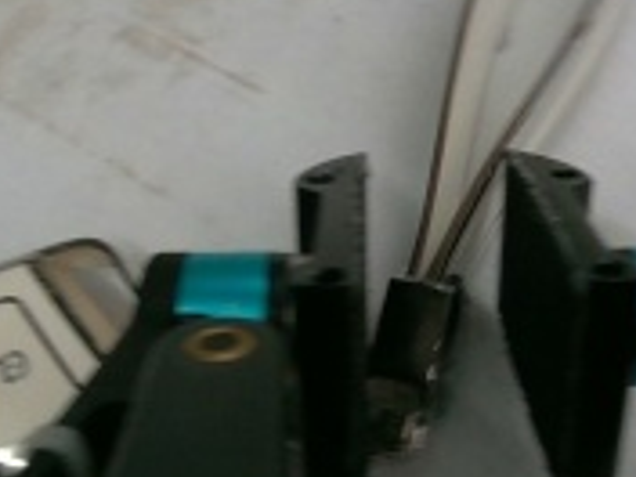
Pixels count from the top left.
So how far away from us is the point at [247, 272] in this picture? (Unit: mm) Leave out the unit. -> 83
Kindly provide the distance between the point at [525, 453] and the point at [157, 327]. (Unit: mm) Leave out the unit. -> 52
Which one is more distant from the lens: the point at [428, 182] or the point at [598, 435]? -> point at [428, 182]
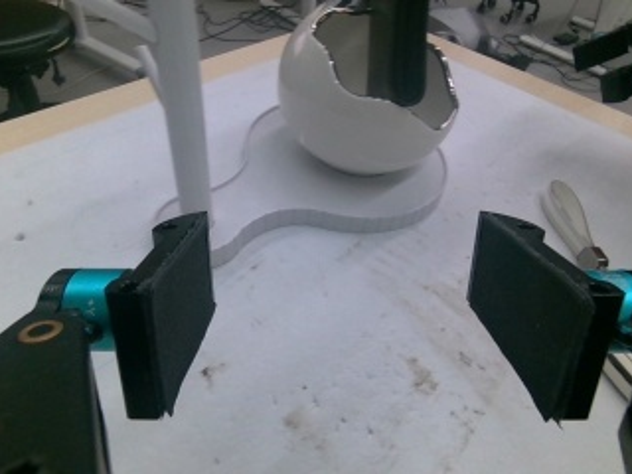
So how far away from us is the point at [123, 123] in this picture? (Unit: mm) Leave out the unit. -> 368
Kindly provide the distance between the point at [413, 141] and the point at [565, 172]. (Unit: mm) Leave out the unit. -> 206
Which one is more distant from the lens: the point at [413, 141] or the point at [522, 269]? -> point at [413, 141]
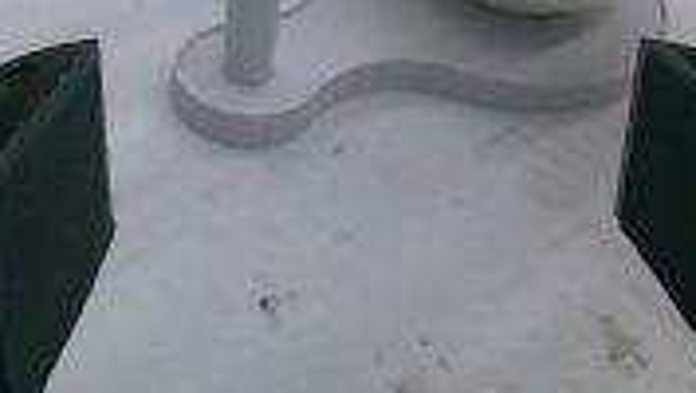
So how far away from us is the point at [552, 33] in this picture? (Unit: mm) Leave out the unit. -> 383
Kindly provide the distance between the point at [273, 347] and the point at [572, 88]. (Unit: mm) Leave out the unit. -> 174
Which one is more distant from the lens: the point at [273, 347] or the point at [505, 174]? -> point at [505, 174]
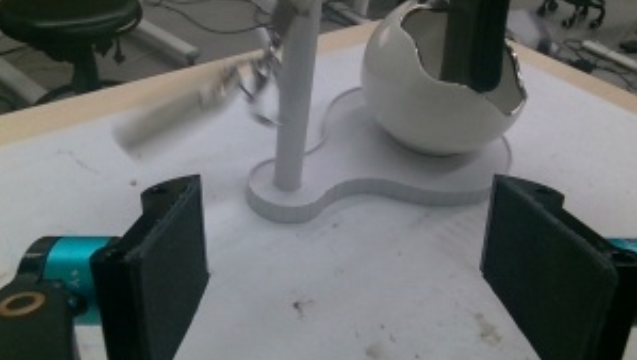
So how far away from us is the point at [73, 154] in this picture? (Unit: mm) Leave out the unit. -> 353
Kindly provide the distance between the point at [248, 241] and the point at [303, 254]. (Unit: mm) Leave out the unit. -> 38
